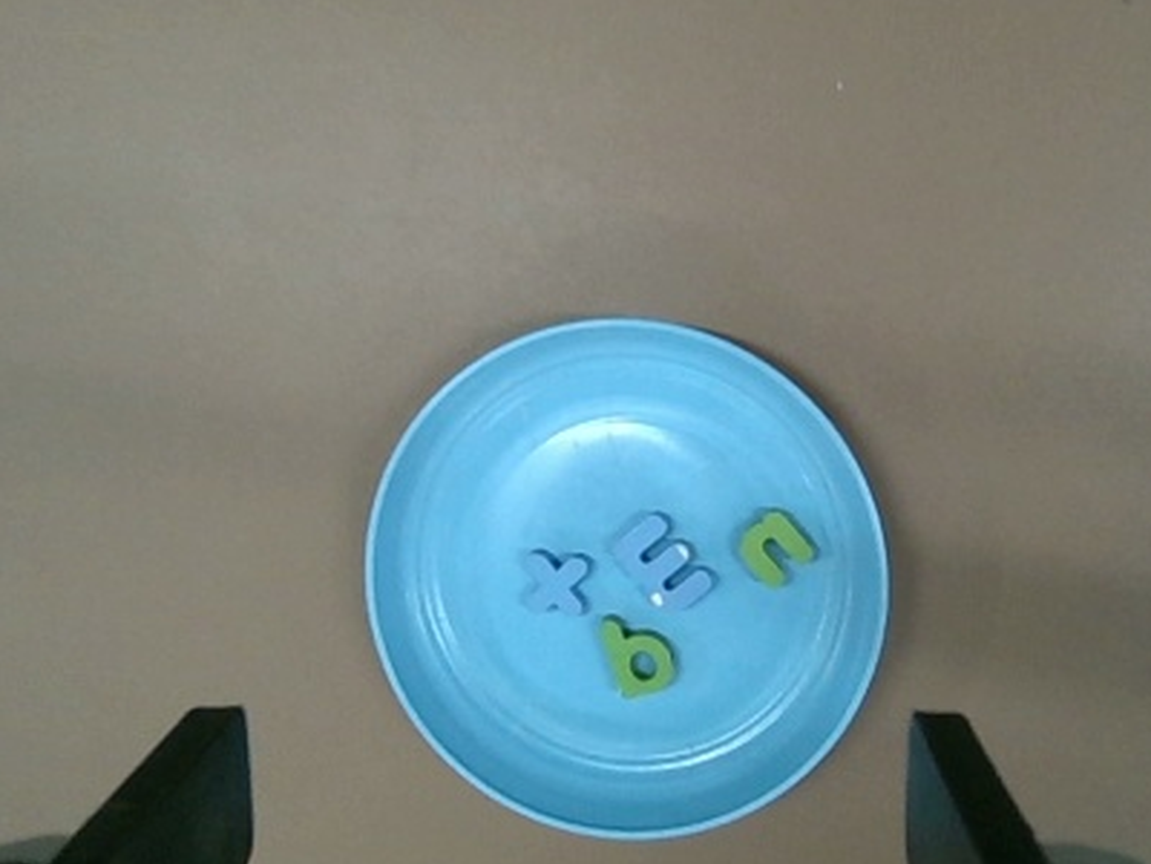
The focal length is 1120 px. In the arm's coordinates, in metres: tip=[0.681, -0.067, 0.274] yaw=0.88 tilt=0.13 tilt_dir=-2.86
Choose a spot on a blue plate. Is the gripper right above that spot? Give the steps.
Blue plate: at (435, 629)
Where the gripper would land: (701, 502)
Error right in the image ≈ -0.106 m
Error up in the image ≈ -0.050 m
Image right, in the arm's axes = (cos(yaw), sin(yaw)) = (cos(0.88), sin(0.88)) = (0.637, 0.771)
Image up, in the arm's axes = (-sin(yaw), cos(yaw)) = (-0.771, 0.637)
Move = error right · image right + error up · image up = -0.106 · (0.637, 0.771) + (-0.050) · (-0.771, 0.637) = (-0.029, -0.114) m
Goal = tip + move = (0.681, -0.067) + (-0.029, -0.114) = (0.652, -0.181) m
Length of the move = √((-0.029)² + (-0.114)²) = 0.118 m
Lined up (within 0.02 m)? 0.118 ≥ 0.02, so no
